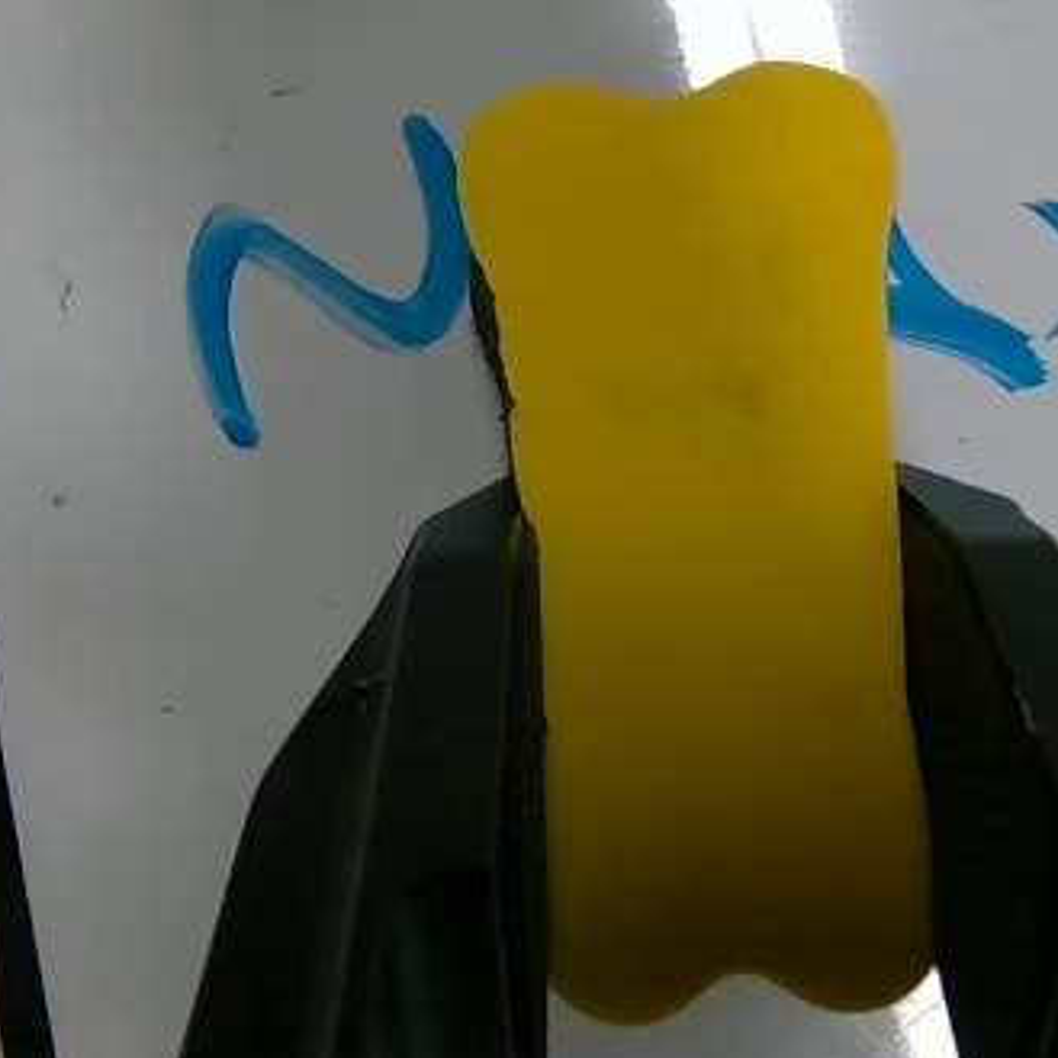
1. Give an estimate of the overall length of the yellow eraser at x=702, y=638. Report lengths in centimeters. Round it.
6
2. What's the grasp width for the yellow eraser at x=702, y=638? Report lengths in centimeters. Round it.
2
